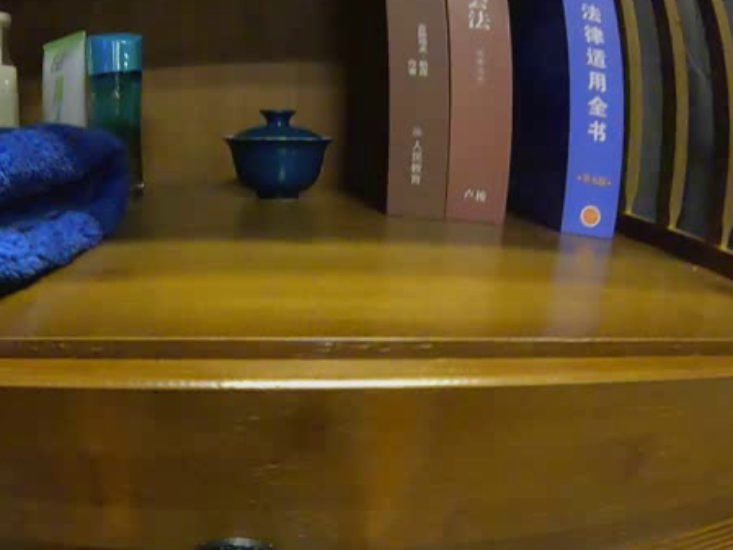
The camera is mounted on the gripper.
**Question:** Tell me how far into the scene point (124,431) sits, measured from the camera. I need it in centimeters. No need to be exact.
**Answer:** That's 10 centimeters.

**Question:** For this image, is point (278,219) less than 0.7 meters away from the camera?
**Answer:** yes

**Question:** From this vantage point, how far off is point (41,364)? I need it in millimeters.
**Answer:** Close to 106 millimeters.

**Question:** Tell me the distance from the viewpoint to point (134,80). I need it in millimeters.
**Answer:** Roughly 319 millimeters.

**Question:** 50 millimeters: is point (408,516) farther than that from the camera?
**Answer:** yes

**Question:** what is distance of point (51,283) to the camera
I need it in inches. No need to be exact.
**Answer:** Somewhere near 6 inches.

